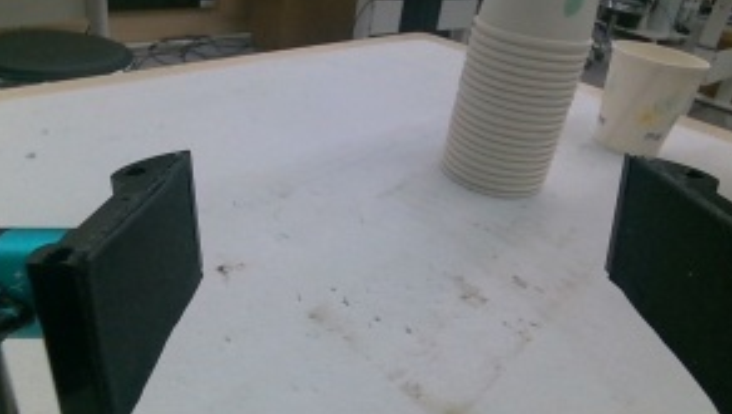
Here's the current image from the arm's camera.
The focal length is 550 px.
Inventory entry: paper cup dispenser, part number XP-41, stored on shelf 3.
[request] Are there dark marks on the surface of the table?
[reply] Yes, the white tabletop has dark specks and smudges on it.
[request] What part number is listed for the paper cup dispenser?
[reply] XP-41
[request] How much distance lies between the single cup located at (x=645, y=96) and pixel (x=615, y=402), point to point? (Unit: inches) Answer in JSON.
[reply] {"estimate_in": 11.3}
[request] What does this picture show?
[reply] It shows a white tabletop with paper cups on it, seen between the two black jaws of a gripper.
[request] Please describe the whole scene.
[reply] A gripper with two black jaws is held open over a white table marked with stains and specks. A tall stack of paper cups stands on the table, with a separate cup to its right. Behind the table are a dark round seat and some cables on the floor.
